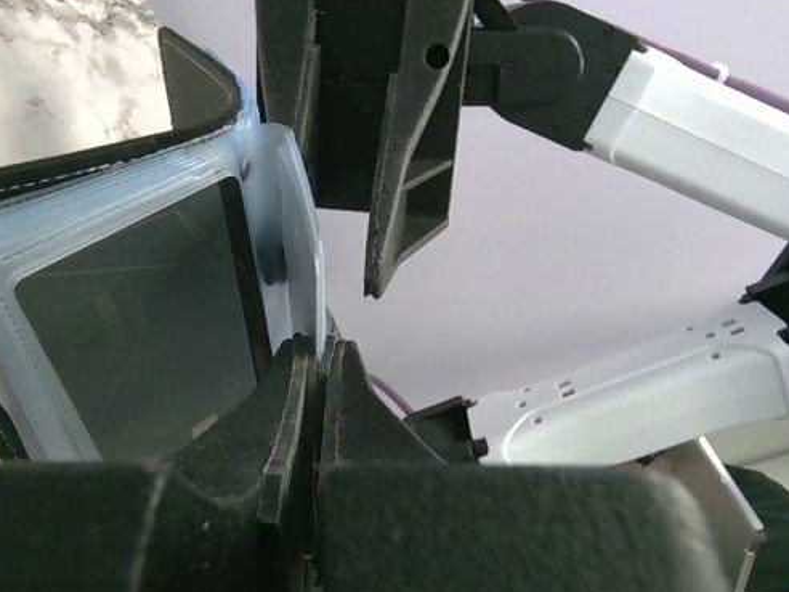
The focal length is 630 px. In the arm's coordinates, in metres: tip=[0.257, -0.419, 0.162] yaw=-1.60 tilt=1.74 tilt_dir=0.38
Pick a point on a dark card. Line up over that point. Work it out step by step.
Dark card: at (148, 323)
Where the gripper would land: (130, 426)
Offset right in the image ≈ -0.020 m (measured parallel to the ground, though from here the point appears right of the landing spot)
Offset up in the image ≈ 0.009 m
Image right, in the arm's axes = (cos(yaw), sin(yaw)) = (cos(-1.60), sin(-1.60)) = (-0.029, -1.000)
Image up, in the arm's axes = (-sin(yaw), cos(yaw)) = (1.000, -0.029)
Move = offset right × image right + offset up × image up = -0.020 × (-0.029, -1.000) + 0.009 × (1.000, -0.029) = (0.010, 0.020) m
New position = tip + move = (0.257, -0.419) + (0.010, 0.020) = (0.267, -0.399) m
Distance to move = √(0.010² + 0.020²) = 0.022 m
Lined up before moving (within 0.02 m)? 0.022 ≥ 0.02, so no
